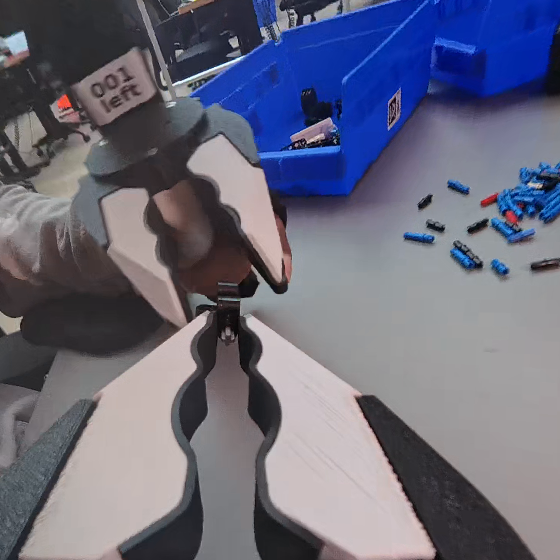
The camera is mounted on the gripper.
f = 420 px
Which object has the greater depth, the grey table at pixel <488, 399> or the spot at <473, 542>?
the grey table at pixel <488, 399>
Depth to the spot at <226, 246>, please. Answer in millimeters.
262 millimeters
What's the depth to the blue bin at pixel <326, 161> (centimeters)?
42.2 centimeters
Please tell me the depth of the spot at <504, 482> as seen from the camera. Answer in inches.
7.4 inches
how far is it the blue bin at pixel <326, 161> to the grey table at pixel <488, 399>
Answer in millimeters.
267 millimeters
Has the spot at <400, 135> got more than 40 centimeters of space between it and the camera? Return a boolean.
true
